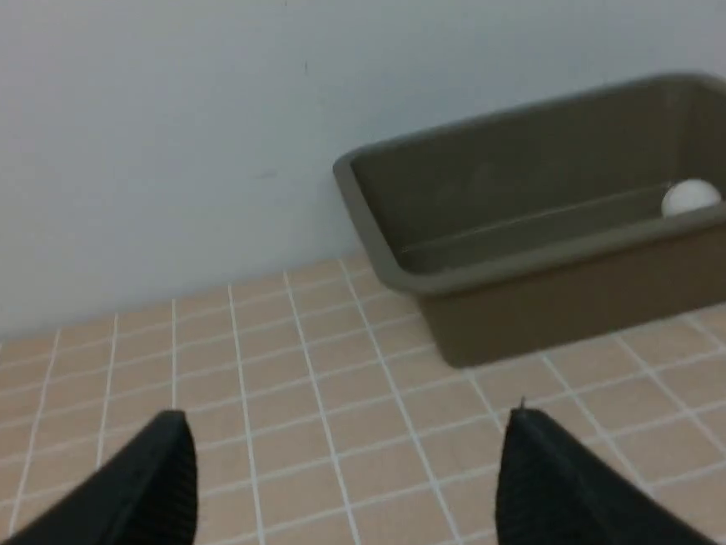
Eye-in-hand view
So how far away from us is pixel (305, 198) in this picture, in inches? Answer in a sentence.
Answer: In camera coordinates, pixel (305, 198) has a depth of 24.1 in.
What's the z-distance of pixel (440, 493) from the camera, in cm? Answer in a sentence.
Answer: Along the camera's viewing axis, pixel (440, 493) is 39.4 cm out.
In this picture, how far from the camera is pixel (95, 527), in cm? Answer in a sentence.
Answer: The distance between the lens and pixel (95, 527) is 8.1 cm.
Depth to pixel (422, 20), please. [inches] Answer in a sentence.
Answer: The camera sees pixel (422, 20) at a depth of 22.0 in.
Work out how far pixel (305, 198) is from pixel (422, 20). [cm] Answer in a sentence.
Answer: The distance of pixel (305, 198) from pixel (422, 20) is about 16.3 cm.
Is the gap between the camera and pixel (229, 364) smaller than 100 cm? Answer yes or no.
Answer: yes
